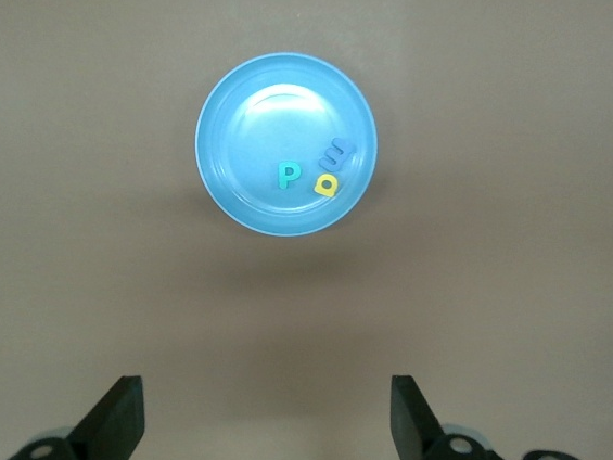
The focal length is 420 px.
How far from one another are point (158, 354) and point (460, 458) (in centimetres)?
50.9

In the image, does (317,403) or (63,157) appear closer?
(63,157)

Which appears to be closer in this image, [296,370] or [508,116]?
[508,116]

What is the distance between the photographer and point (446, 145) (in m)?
0.489

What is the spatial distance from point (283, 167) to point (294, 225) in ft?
0.221

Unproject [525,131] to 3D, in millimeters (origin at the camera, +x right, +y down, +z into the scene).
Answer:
(253, -113, 488)

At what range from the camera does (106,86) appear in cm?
45.5

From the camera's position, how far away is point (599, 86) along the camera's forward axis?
478mm

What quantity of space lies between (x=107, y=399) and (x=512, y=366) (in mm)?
569

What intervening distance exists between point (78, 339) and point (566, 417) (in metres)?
0.671

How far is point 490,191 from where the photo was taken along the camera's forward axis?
1.657 feet

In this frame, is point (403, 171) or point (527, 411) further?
point (527, 411)

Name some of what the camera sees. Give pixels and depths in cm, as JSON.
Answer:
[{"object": "blue plate", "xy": [248, 113], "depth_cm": 46.6}]

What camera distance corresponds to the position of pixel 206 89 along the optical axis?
0.461m

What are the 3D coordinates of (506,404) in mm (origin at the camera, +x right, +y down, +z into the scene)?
(275, 240, 584)

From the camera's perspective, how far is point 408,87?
18.49 inches

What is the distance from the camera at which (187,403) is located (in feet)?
1.851

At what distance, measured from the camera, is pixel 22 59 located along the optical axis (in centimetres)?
44.4
